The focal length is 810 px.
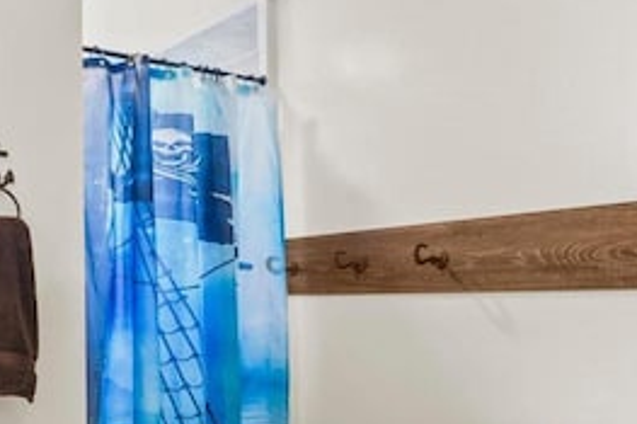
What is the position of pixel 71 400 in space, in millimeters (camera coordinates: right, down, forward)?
(-579, 443, 1807)

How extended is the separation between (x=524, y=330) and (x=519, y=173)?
1.28 feet

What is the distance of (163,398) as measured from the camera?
232cm

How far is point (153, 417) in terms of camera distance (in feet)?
7.46

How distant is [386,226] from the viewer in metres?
2.46

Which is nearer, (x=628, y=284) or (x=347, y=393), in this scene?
(x=628, y=284)

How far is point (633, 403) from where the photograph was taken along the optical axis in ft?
6.25

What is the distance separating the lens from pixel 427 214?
236cm

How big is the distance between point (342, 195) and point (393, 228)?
24 centimetres

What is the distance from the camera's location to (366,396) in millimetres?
2454

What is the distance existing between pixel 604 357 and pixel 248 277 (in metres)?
1.08

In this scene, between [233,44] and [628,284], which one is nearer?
[628,284]

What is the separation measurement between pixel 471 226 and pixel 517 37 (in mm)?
473

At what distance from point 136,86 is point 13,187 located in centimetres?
67

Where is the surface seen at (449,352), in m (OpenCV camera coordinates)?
(0.34, 0.38, 2.26)

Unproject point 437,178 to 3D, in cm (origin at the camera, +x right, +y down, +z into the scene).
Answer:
(31, -8, 235)

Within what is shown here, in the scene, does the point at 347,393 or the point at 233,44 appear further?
the point at 233,44

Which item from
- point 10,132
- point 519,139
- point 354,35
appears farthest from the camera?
point 354,35

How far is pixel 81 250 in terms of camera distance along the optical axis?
1882 mm

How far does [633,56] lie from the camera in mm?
1992

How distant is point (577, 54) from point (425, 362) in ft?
2.80

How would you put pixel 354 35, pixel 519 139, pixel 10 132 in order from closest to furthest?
pixel 10 132 < pixel 519 139 < pixel 354 35

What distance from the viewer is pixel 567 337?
2.03 metres
